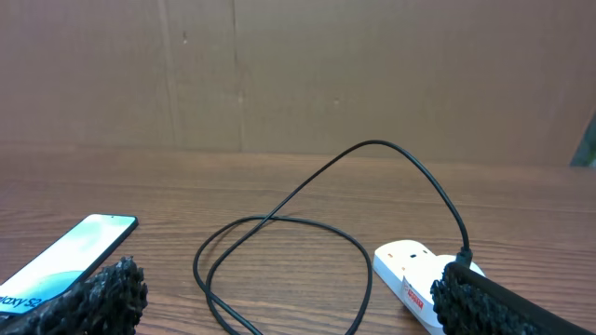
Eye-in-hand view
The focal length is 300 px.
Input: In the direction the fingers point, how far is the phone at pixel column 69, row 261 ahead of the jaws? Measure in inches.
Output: roughly 7.6 in
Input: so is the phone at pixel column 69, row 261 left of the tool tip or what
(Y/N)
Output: Y
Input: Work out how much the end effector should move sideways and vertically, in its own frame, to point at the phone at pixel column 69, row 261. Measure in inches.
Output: left 10.2 in and down 6.7 in
